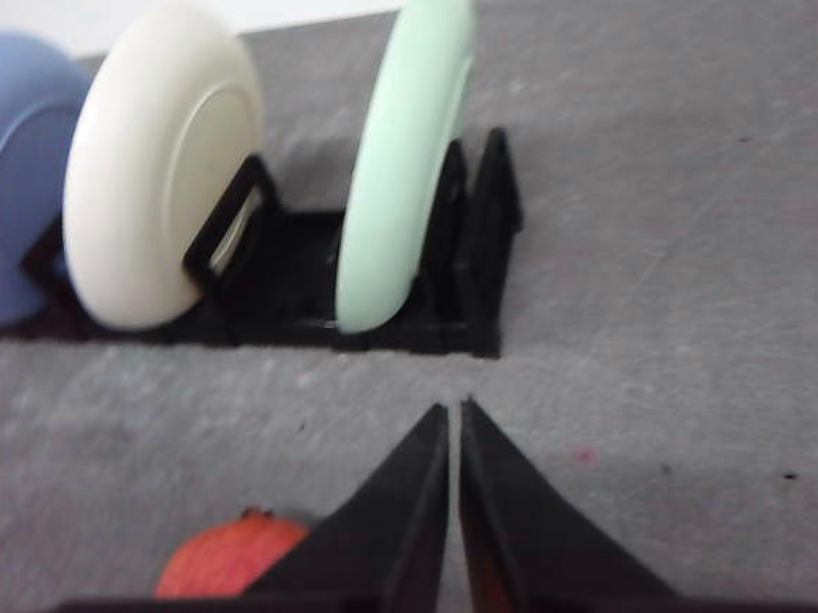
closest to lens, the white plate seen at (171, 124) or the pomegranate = the pomegranate
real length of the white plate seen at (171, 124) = 175 mm
